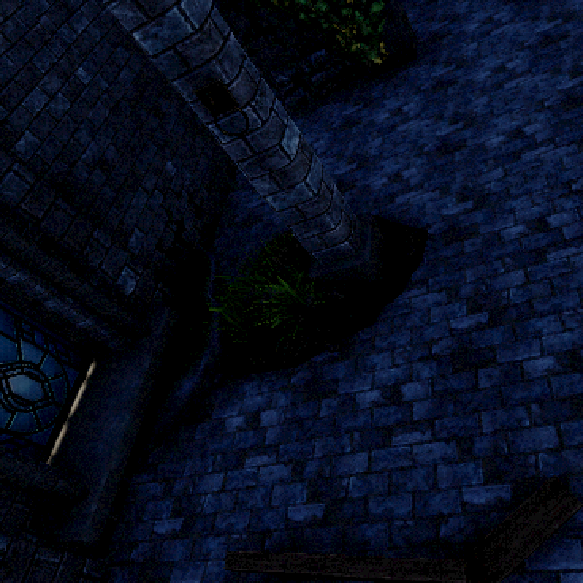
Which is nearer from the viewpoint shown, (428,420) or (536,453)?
(536,453)

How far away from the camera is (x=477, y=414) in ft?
12.5

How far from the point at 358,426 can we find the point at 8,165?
4.14 metres

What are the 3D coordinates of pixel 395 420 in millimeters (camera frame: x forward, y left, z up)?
(4209, -903, -1083)

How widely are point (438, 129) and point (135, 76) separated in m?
4.16

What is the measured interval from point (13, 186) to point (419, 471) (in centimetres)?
456

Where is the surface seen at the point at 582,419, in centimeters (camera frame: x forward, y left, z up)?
(334, -207, -90)

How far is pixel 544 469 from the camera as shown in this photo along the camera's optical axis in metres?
3.31

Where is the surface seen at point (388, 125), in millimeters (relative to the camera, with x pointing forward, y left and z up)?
(7023, -1426, 2361)

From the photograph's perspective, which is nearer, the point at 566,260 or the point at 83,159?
the point at 566,260

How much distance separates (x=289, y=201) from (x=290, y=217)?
0.19 meters

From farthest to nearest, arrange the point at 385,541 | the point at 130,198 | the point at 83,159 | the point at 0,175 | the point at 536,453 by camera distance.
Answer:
the point at 130,198
the point at 83,159
the point at 0,175
the point at 385,541
the point at 536,453

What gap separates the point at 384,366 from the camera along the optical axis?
181 inches

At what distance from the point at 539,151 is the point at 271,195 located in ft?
9.69

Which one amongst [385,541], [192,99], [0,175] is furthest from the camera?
[0,175]

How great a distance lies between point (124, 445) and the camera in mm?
5170

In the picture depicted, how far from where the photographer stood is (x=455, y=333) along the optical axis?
4364mm

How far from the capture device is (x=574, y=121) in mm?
5065

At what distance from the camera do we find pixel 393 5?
7.23 metres

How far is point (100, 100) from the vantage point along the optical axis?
658 cm

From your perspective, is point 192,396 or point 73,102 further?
point 73,102

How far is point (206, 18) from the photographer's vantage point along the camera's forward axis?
3625mm

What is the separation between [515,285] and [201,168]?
208 inches
